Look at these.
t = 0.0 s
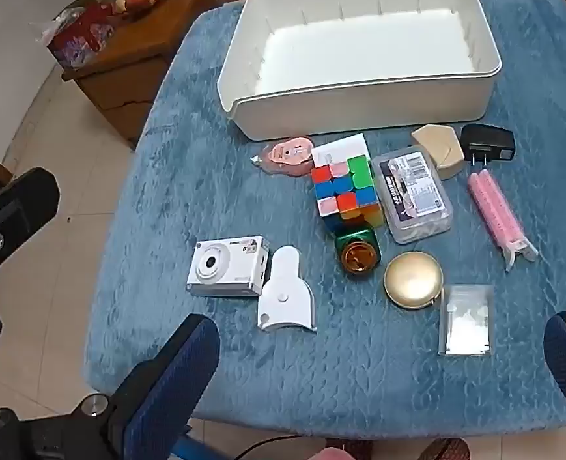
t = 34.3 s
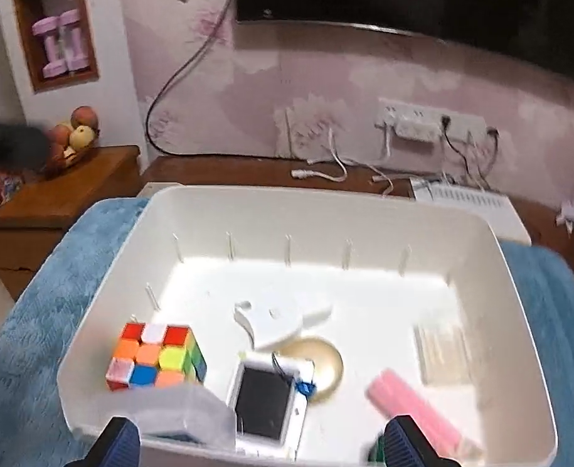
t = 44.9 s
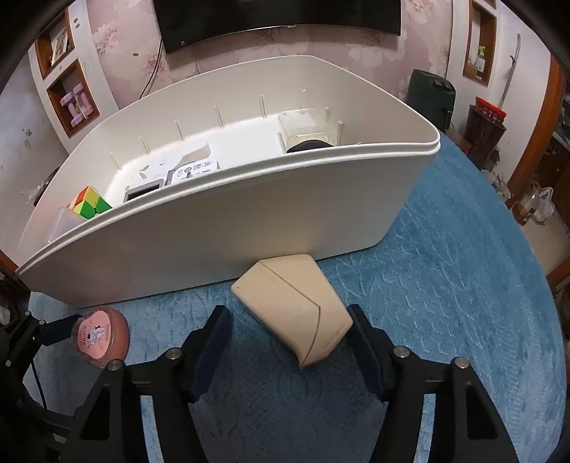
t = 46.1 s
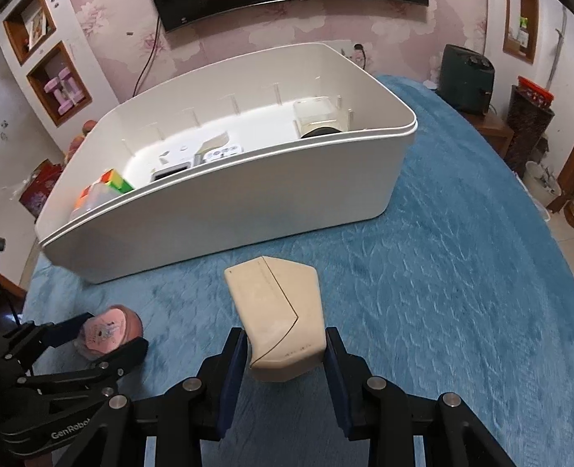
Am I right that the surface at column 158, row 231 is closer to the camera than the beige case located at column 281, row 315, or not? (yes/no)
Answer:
No.
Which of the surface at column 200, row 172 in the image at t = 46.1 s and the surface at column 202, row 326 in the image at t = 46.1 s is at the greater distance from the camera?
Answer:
The surface at column 202, row 326 in the image at t = 46.1 s.
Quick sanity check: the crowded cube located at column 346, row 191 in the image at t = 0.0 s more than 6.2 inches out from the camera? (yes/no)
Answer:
Yes.
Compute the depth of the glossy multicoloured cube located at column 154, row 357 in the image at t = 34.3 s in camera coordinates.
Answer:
9 inches.
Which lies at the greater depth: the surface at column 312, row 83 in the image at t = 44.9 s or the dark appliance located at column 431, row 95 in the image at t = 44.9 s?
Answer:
The dark appliance located at column 431, row 95 in the image at t = 44.9 s.
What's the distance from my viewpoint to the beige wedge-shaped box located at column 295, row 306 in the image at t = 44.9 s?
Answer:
4 inches.
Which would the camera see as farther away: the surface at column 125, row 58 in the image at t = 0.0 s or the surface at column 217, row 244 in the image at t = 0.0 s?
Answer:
The surface at column 125, row 58 in the image at t = 0.0 s.
